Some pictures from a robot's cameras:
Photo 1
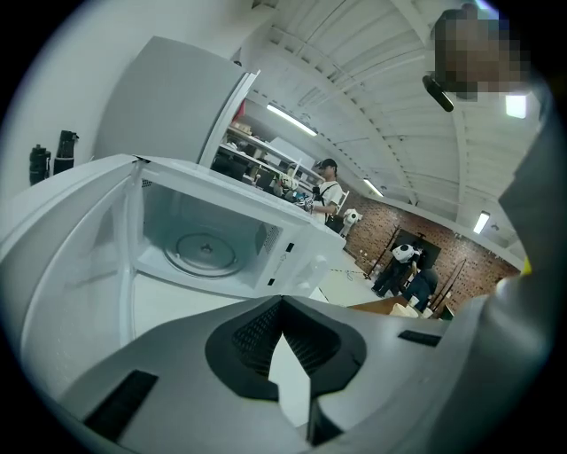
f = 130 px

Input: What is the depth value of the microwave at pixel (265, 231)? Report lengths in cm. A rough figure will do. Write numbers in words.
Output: Thirty-six centimetres
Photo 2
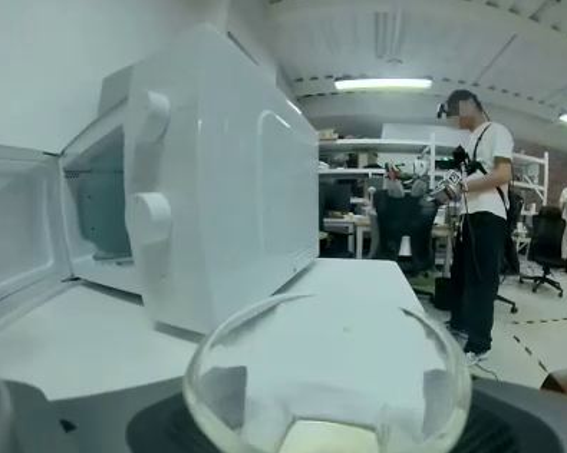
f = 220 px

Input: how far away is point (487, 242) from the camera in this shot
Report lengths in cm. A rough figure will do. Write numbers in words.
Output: Eighty-two centimetres
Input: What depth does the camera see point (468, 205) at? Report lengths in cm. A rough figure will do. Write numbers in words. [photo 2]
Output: Ninety-three centimetres
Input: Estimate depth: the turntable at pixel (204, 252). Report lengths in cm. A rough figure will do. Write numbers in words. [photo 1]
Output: Thirty-four centimetres
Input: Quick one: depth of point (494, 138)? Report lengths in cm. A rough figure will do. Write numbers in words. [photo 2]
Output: Eighty-two centimetres
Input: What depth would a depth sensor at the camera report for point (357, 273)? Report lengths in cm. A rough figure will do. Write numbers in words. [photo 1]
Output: Three hundred fifty-six centimetres
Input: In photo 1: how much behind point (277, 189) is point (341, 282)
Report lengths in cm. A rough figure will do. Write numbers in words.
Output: Ninety-seven centimetres
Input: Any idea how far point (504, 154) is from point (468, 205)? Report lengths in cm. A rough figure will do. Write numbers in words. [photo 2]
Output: Thirty-five centimetres
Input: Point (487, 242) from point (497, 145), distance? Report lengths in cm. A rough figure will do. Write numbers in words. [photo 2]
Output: Fifty-four centimetres
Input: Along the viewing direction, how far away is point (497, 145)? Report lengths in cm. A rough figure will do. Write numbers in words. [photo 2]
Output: Eighty-one centimetres
